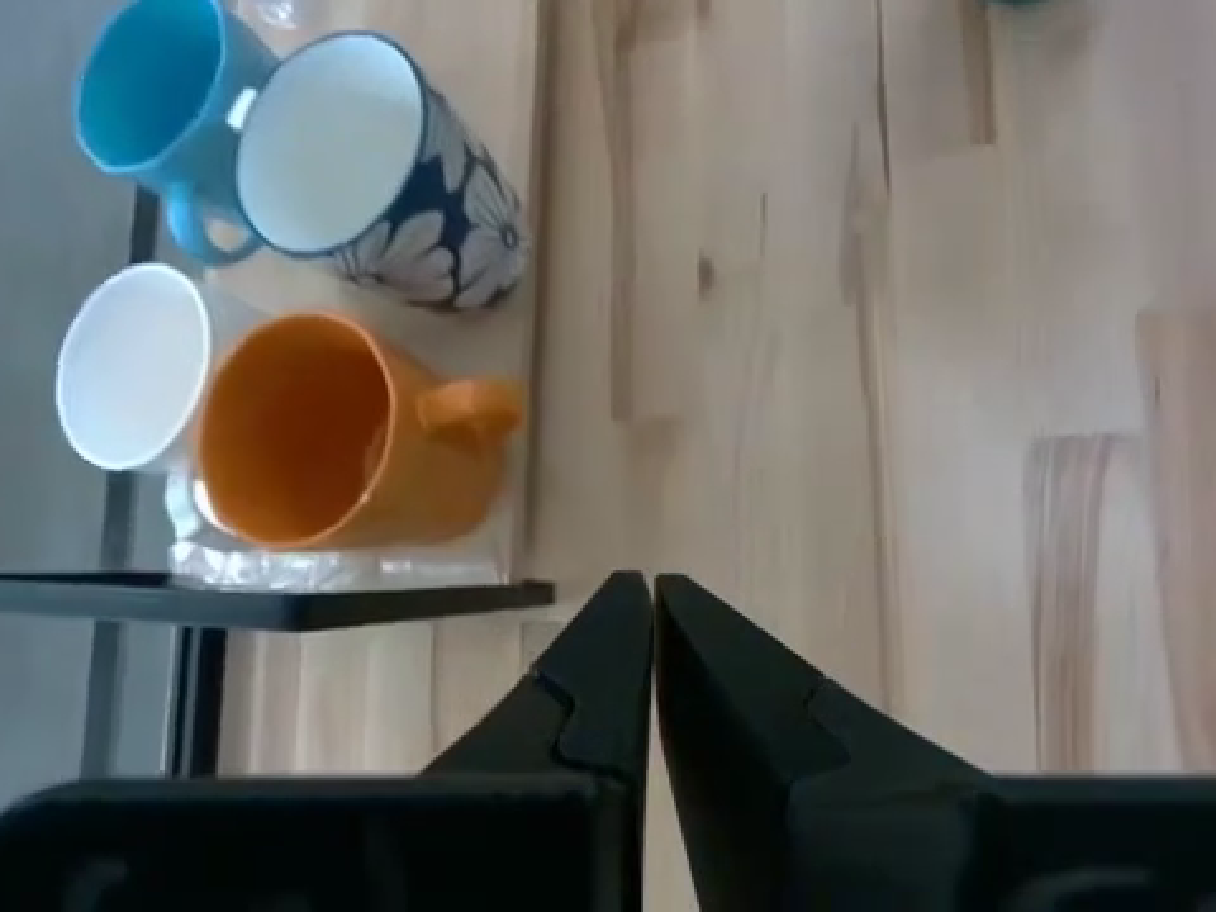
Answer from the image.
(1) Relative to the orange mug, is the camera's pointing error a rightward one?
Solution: Yes.
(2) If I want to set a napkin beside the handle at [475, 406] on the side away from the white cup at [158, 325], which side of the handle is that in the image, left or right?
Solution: Right.
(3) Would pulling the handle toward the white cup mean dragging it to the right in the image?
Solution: No.
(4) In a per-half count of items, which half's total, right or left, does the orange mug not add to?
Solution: Right.
